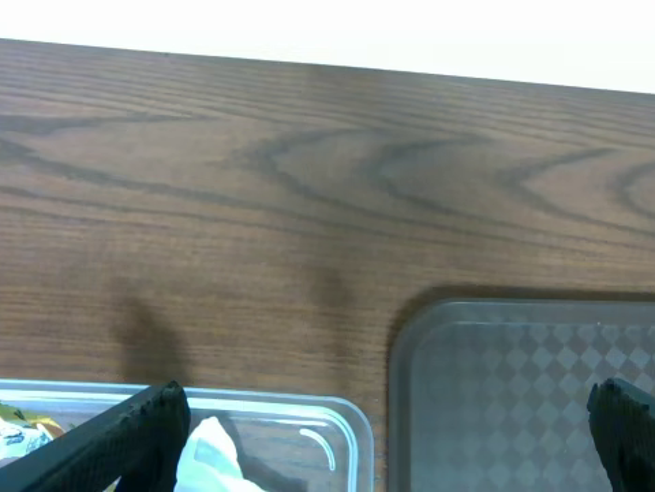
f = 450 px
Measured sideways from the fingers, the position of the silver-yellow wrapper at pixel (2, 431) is 0.23 meters left.
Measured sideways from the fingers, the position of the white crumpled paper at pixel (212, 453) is 0.11 meters left.
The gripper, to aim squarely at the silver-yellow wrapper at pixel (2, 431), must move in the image down.
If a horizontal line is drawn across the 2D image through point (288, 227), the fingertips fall below it.
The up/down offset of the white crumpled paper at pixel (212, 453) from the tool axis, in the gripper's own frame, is 0.15 meters down.
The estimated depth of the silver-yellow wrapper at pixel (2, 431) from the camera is 0.26 meters.
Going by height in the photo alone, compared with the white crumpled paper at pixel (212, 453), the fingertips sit higher.
